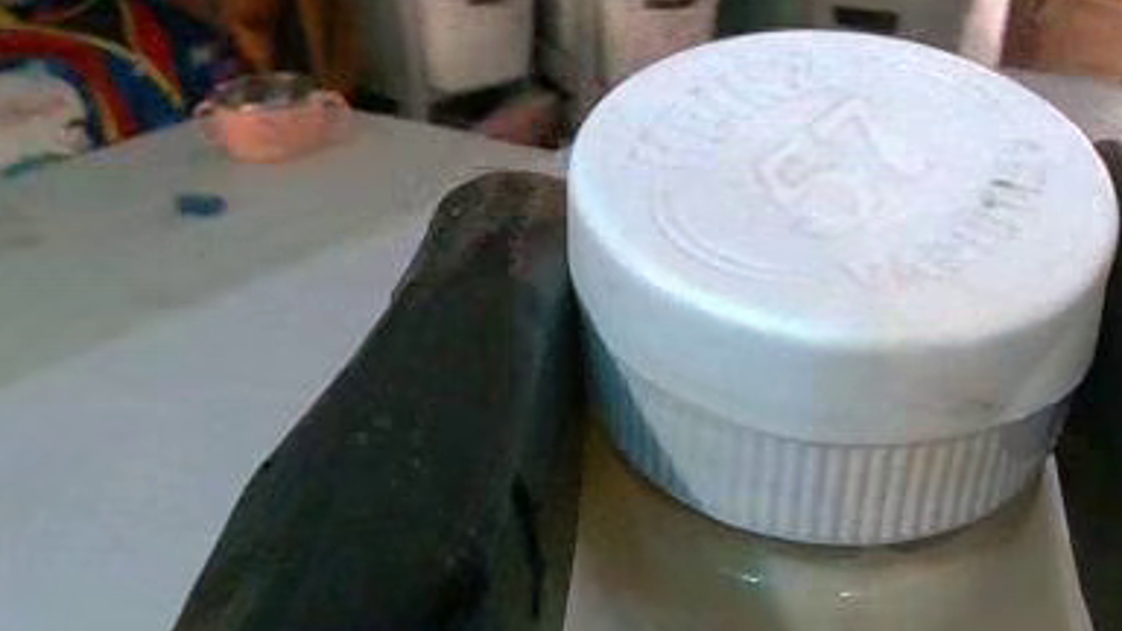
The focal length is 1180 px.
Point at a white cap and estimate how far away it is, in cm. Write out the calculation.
Location: (845, 235)
Edges: (577, 287), (1103, 287)
Apparent span = 1103 − 577 = 526 px
Actual span ≈ 3.2 cm
Distance from the camera = focal length × actual span ÷ apparent span = 1180 × 3.2 ÷ 526 = 7.2 cm
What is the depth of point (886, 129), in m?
0.083
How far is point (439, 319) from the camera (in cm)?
7.0
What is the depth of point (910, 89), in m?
0.089
